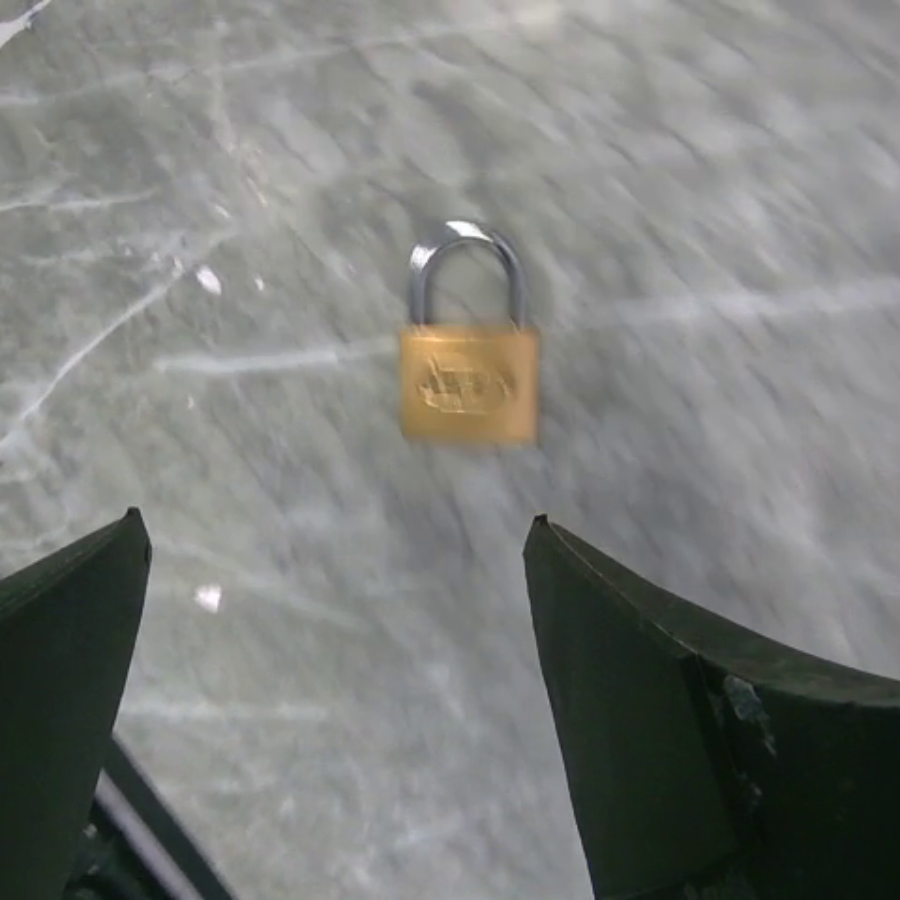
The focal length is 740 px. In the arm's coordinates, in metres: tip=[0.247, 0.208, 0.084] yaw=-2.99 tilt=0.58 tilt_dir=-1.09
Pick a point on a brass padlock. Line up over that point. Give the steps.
Brass padlock: pixel (467, 385)
Spot straight below the gripper: (394, 430)
Gap right in the picture ≈ 0.021 m
Gap up in the picture ≈ 0.015 m
Picture right, in the arm's axes = (cos(yaw), sin(yaw)) = (cos(-2.99), sin(-2.99)) = (-0.989, -0.151)
Picture up, in the arm's axes = (-sin(yaw), cos(yaw)) = (0.151, -0.989)
Move = gap right × picture right + gap up × picture up = 0.021 × (-0.989, -0.151) + 0.015 × (0.151, -0.989) = (-0.019, -0.018) m
New position = tip + move = (0.247, 0.208) + (-0.019, -0.018) = (0.228, 0.190) m
Distance to move = √((-0.019)² + (-0.018)²) = 0.026 m
Lined up already (within 0.02 m)? 0.026 ≥ 0.02, so no
